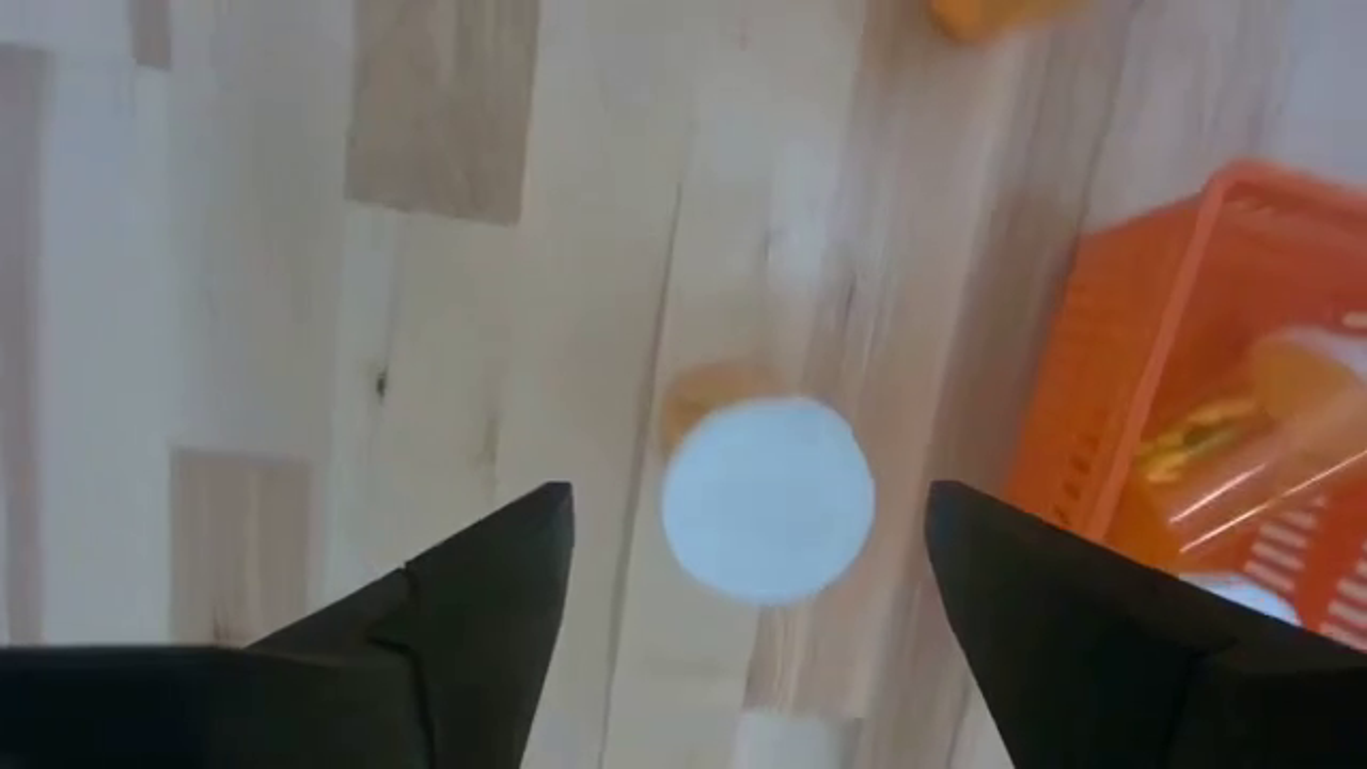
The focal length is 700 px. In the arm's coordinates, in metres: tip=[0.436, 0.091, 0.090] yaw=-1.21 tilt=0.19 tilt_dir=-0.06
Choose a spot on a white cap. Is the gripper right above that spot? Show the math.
White cap: pixel (765, 494)
Spot straight below the gripper: (722, 449)
Gap right in the picture: about 0.010 m
Gap up in the picture: about -0.011 m
Picture right, in the arm's axes = (cos(yaw), sin(yaw)) = (cos(-1.21), sin(-1.21)) = (0.353, -0.936)
Picture up, in the arm's axes = (-sin(yaw), cos(yaw)) = (0.936, 0.353)
Move = gap right * picture right + gap up * picture up = 0.010 * (0.353, -0.936) + (-0.011) * (0.936, 0.353) = (-0.007, -0.013) m
Target = tip + move = (0.436, 0.091) + (-0.007, -0.013) = (0.429, 0.078) m
Length of the move = sqrt((-0.007)^2 + (-0.013)^2) = 0.015 m
Lined up (within 0.02 m)? 0.015 < 0.02, so yes
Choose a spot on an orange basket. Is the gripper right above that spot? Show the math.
Orange basket: pixel (1235, 265)
Spot straight below the gripper: (722, 449)
Gap right in the picture: about 0.159 m
Gap up in the picture: about 0.035 m
Picture right, in the arm's axes = (cos(yaw), sin(yaw)) = (cos(-1.21), sin(-1.21)) = (0.353, -0.936)
Picture up, in the arm's axes = (-sin(yaw), cos(yaw)) = (0.936, 0.353)
Move = gap right * picture right + gap up * picture up = 0.159 * (0.353, -0.936) + 0.035 * (0.936, 0.353) = (0.089, -0.136) m
Target = tip + move = (0.436, 0.091) + (0.089, -0.136) = (0.525, -0.045) m
Length of the move = sqrt(0.089^2 + (-0.136)^2) = 0.163 m
Lined up (within 0.02 m)? 0.163 >= 0.02, so no
